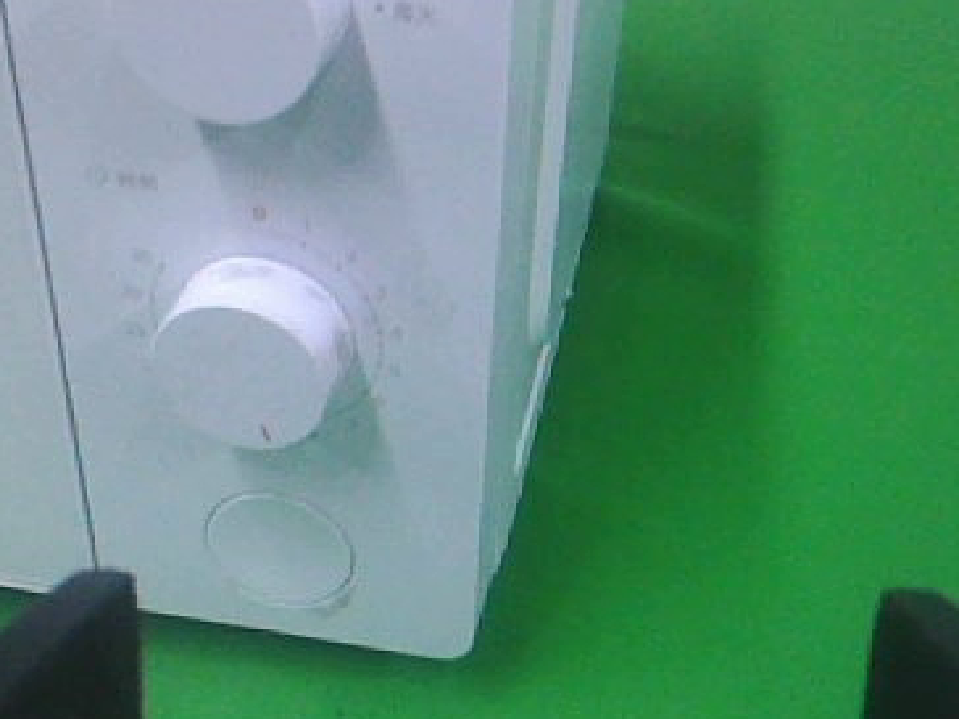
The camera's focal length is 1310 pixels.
**Question:** The round button — how far ahead of the fingertips along the approach axis? (Unit: cm) Roughly is fine.
**Answer:** 16

**Question:** Please report the left/right offset of the round button from the gripper. (Unit: cm) Roughly is fine. Use signs: + is right.
**Answer:** -5

